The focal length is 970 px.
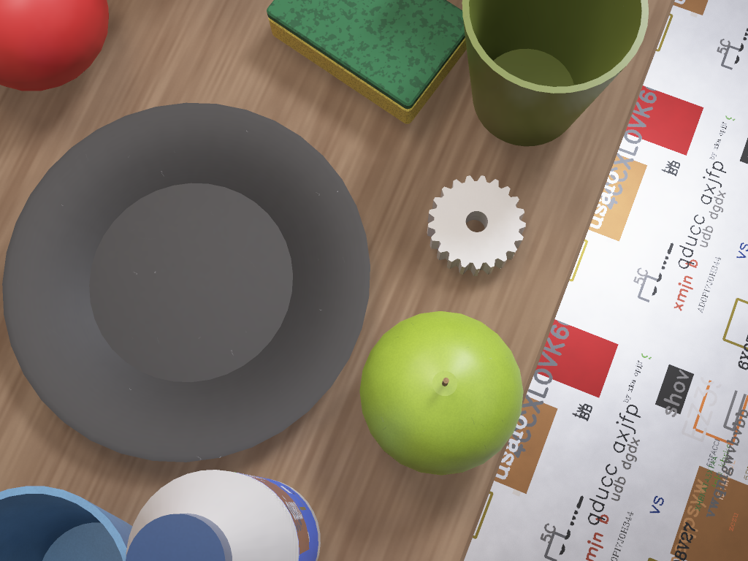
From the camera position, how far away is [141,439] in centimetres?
46.6

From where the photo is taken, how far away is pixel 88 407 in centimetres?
47.1

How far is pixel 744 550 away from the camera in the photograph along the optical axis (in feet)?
3.89

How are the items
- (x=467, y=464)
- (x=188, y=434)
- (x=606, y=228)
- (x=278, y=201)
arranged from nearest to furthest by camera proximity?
1. (x=467, y=464)
2. (x=188, y=434)
3. (x=278, y=201)
4. (x=606, y=228)

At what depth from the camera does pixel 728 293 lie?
1.26m

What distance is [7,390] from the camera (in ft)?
1.60

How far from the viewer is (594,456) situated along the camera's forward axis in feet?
3.98

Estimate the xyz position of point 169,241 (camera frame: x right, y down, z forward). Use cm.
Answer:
(-10.5, -2.0, 49.9)

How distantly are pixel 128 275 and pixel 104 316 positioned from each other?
0.02 m

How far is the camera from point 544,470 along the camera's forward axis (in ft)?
3.97

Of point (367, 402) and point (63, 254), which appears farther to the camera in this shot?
point (63, 254)

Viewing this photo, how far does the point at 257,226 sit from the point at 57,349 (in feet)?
0.38

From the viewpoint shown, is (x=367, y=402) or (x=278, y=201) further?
(x=278, y=201)

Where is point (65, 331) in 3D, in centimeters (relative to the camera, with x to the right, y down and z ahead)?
(-15.4, 2.6, 48.3)

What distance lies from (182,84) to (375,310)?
16.2 cm

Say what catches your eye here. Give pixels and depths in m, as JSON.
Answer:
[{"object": "plate", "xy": [186, 282], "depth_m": 0.494}, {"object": "cup", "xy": [546, 59], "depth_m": 0.517}]

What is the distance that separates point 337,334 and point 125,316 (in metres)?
0.11

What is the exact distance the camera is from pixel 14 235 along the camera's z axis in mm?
488
